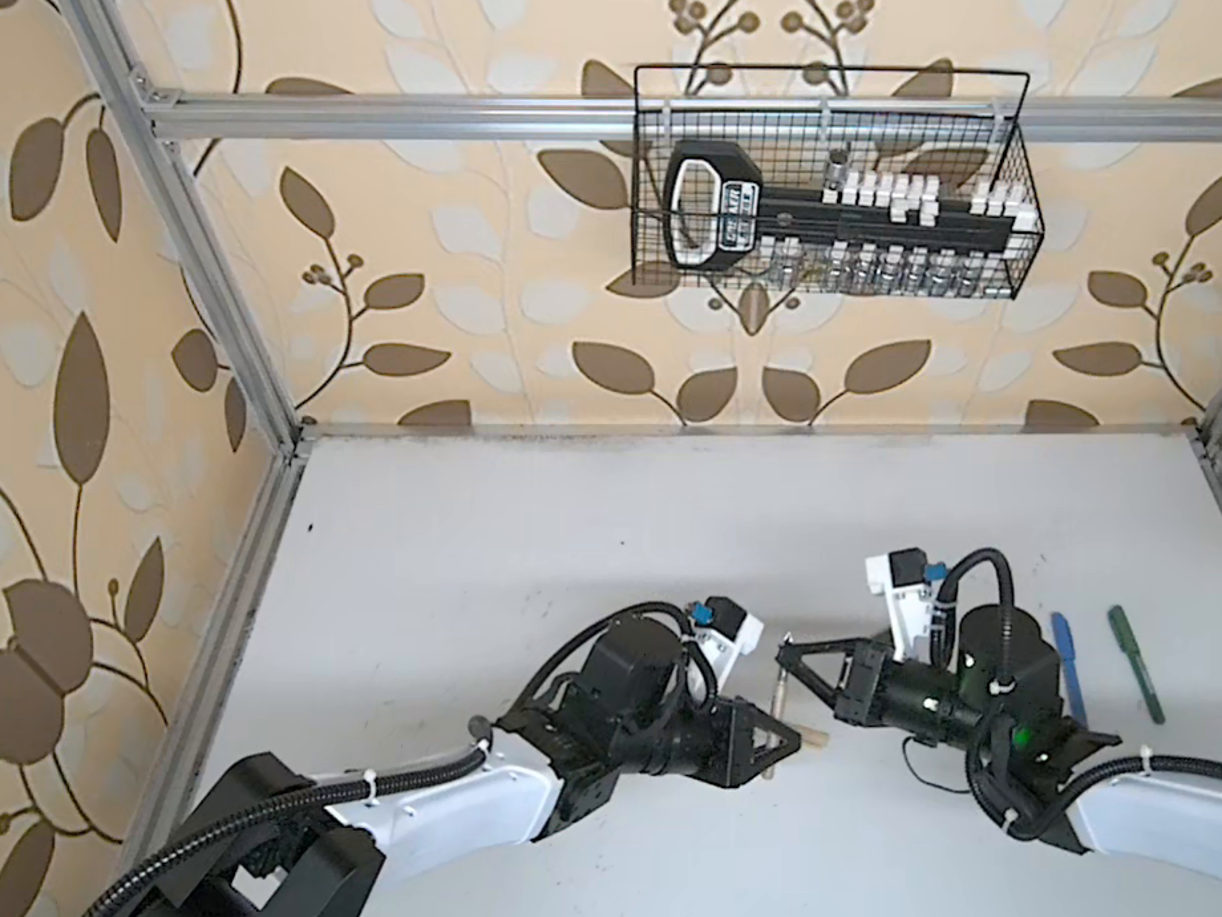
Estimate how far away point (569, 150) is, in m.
0.976
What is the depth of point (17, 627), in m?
0.790
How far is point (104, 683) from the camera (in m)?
0.909
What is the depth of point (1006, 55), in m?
0.898
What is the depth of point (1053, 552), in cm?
111.1
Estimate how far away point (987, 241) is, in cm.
85.1
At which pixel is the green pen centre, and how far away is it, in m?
(1117, 617), 1.046 m
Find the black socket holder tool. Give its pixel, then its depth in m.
(716, 210), 0.850 m
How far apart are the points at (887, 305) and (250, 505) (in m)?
0.810
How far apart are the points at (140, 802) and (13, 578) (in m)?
0.294
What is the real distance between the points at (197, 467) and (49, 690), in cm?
31.1
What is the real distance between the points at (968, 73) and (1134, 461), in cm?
51.9
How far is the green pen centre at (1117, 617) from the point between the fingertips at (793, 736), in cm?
43.2
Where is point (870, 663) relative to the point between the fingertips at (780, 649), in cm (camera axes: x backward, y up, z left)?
9.1, 0.0, -6.1
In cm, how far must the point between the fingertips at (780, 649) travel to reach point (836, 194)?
39.0
